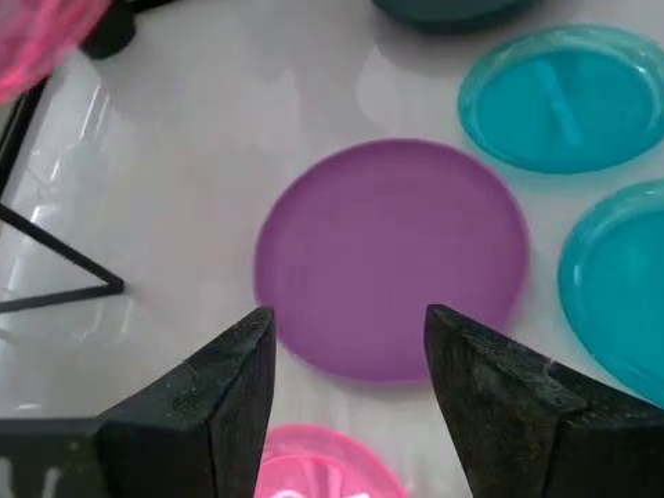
[request] Distance of point x=531, y=399 from the lens?
A) 6.5 cm
B) 22.5 cm
C) 41.7 cm
D) 12.1 cm
[reply] A) 6.5 cm
[request] does point x=562, y=118 sit closer to the lens than point x=453, y=46 does
A) Yes
B) No
[reply] A) Yes
[request] Point x=112, y=97 and point x=516, y=291: which is further from the camera?
A) point x=516, y=291
B) point x=112, y=97
[reply] B) point x=112, y=97
